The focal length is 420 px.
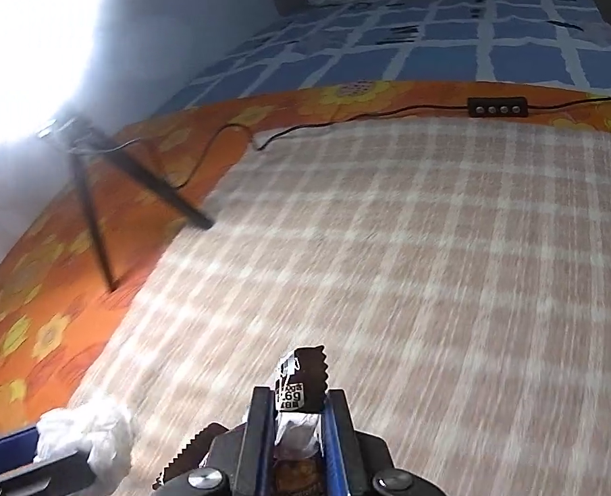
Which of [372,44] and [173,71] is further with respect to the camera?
[173,71]

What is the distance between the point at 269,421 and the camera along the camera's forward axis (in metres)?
0.101

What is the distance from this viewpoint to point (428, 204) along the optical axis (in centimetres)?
33.9

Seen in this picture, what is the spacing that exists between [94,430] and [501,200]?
325 millimetres

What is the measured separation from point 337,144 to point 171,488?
0.410 m

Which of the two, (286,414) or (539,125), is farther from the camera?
(539,125)

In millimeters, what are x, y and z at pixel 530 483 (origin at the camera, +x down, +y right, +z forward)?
(121, 122, 170)

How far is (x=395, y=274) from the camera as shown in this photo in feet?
0.982

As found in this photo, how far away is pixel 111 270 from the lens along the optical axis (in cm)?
41.3

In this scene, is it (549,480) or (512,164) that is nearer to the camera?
(549,480)

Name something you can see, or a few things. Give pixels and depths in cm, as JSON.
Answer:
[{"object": "wrapper", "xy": [299, 395], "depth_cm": 11.1}, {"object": "tissue", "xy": [90, 439], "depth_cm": 14.4}]

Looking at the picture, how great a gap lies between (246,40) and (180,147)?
69.8 centimetres

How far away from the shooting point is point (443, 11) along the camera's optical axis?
0.831 m

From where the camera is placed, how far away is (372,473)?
0.080 meters

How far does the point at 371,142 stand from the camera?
1.392 feet

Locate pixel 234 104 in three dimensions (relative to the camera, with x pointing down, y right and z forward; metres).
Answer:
(-0.248, -0.119, 0.675)

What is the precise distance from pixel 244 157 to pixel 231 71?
0.537 m

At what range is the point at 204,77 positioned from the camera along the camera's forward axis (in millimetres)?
969
